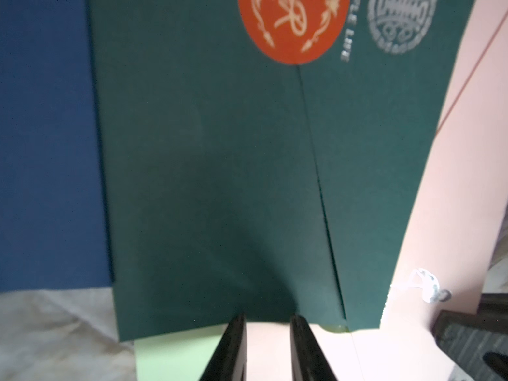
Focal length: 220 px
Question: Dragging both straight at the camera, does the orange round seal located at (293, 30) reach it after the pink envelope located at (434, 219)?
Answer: No.

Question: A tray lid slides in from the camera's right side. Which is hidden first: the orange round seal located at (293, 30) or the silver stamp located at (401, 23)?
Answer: The silver stamp.

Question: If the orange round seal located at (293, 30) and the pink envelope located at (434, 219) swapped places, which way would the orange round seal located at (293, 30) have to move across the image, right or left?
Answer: Right.

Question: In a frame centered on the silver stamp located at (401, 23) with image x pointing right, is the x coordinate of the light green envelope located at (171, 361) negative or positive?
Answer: Negative.

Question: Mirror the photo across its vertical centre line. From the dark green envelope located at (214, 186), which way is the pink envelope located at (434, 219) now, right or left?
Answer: Left.

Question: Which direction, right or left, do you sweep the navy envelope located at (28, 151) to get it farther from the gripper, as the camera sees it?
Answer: Left.

